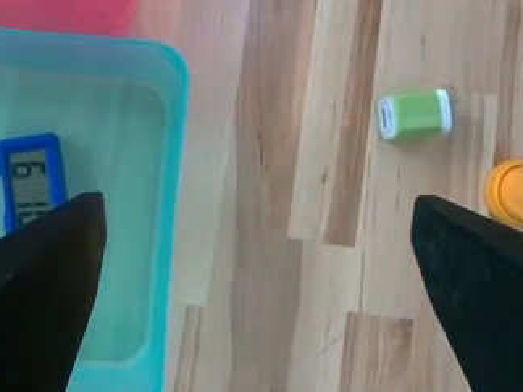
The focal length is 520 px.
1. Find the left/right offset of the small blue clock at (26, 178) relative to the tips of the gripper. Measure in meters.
left 0.120 m
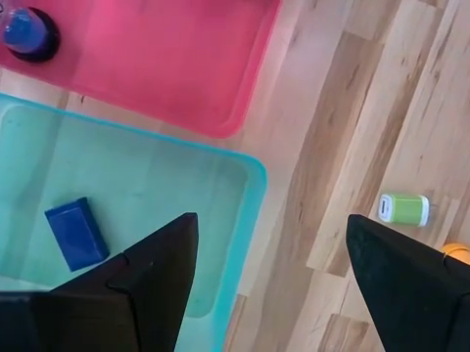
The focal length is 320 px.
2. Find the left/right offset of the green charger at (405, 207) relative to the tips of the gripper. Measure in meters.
right 0.141 m
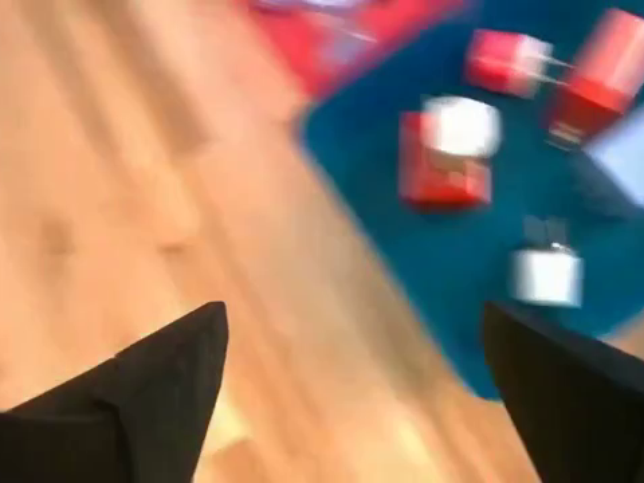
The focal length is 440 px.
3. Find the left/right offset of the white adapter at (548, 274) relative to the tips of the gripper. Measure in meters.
right 0.121 m
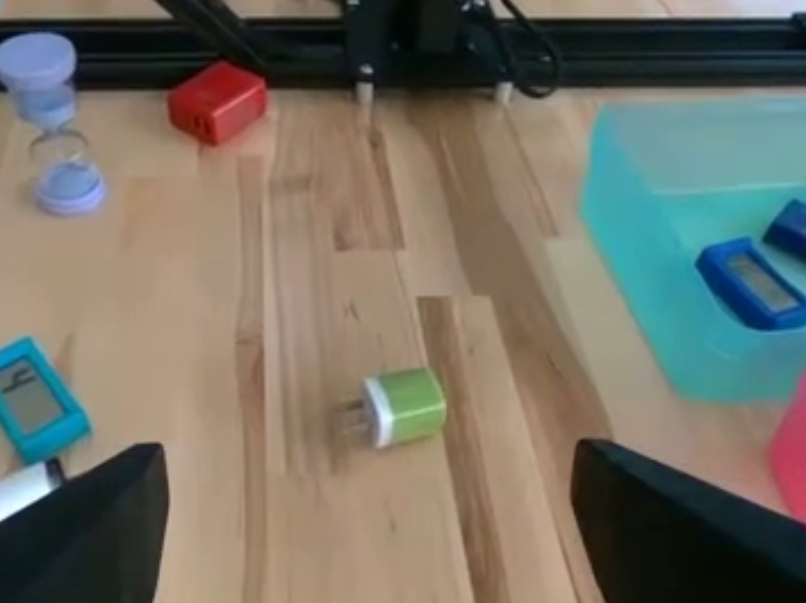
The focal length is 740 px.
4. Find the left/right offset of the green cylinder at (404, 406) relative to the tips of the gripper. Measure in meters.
right 0.030 m
